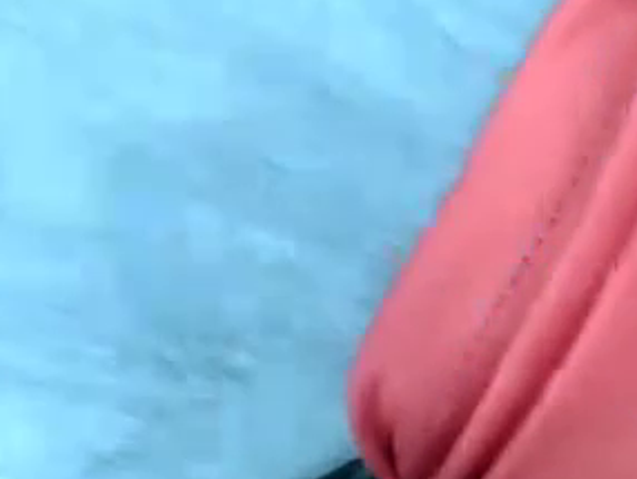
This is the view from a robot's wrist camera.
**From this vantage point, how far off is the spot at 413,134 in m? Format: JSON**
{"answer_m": 0.121}

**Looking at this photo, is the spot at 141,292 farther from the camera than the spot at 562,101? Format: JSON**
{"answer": true}

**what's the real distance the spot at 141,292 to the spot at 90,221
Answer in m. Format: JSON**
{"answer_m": 0.011}

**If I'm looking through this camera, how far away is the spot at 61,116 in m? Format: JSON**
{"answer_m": 0.125}

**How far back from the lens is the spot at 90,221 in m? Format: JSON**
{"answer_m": 0.131}

